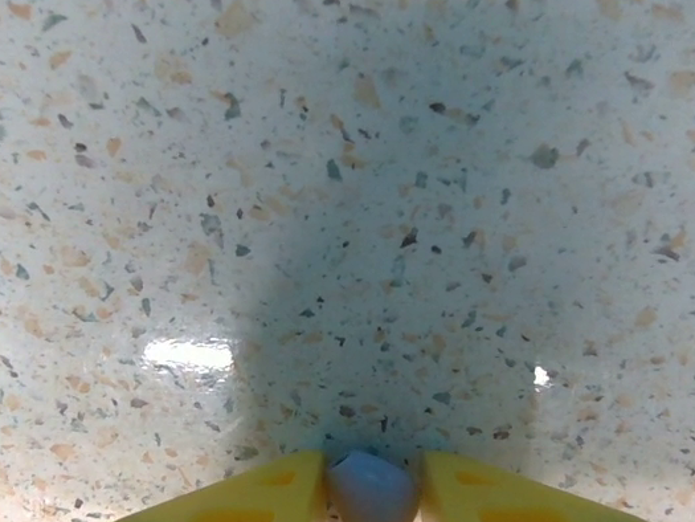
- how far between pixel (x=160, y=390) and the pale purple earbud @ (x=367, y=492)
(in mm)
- 39 millimetres
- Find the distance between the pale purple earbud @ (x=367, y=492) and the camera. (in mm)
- 81 millimetres
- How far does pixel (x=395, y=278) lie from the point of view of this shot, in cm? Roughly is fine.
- 8 centimetres
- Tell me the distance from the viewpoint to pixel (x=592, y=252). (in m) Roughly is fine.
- 0.08 metres
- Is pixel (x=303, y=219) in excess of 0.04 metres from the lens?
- yes
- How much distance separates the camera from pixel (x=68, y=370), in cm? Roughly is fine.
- 9 centimetres
